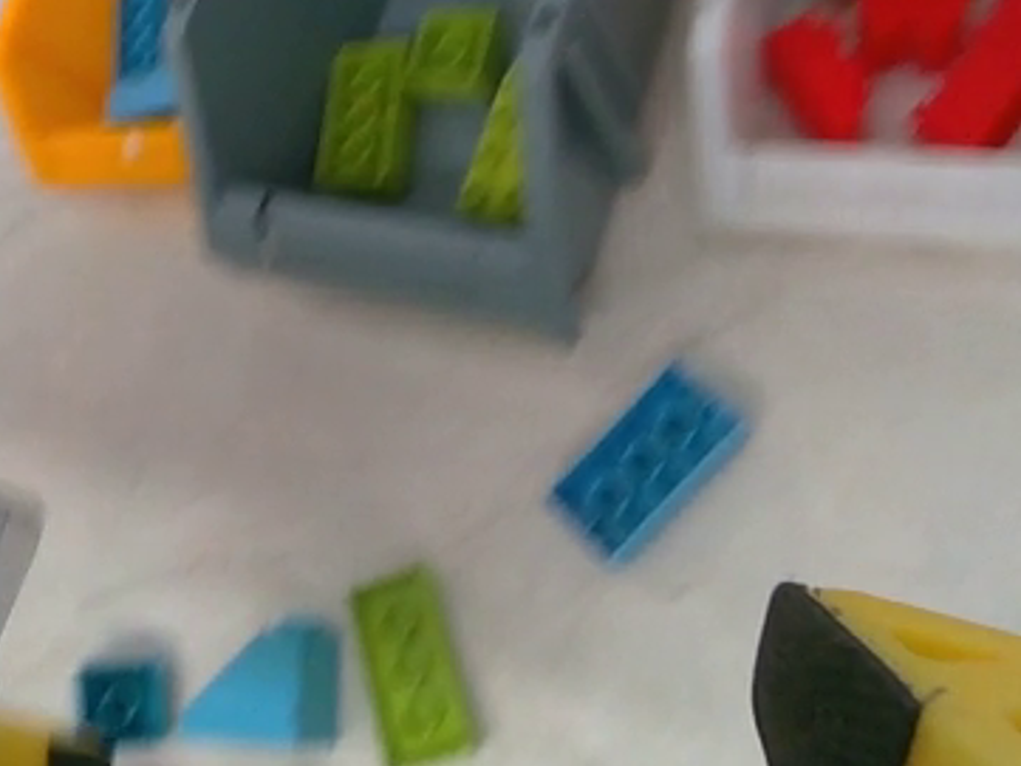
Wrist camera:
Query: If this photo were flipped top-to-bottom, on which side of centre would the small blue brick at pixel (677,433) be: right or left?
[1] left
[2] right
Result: [2] right
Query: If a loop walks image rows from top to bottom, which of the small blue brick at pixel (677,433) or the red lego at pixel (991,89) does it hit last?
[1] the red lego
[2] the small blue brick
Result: [2] the small blue brick
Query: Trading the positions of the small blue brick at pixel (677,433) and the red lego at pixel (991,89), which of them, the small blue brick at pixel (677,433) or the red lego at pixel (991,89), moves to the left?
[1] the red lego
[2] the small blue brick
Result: [1] the red lego
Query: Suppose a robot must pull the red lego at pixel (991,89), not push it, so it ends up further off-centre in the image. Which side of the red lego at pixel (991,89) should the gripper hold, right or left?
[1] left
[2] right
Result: [2] right
